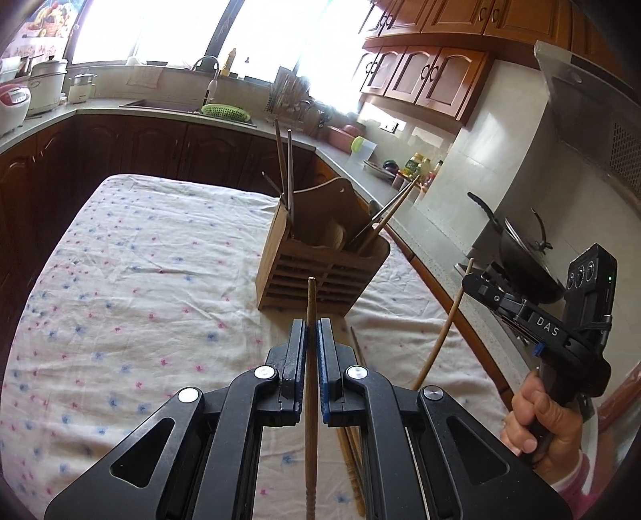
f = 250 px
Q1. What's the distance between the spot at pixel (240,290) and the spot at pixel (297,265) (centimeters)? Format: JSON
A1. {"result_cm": 10.0}

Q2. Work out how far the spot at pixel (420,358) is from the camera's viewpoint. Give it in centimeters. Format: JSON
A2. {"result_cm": 36.1}

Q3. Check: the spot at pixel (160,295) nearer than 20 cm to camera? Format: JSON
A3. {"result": false}

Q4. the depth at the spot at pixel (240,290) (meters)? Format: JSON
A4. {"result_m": 0.336}

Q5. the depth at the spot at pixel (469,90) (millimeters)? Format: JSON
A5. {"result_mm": 680}

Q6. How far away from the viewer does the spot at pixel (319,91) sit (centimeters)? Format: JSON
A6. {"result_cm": 164.5}

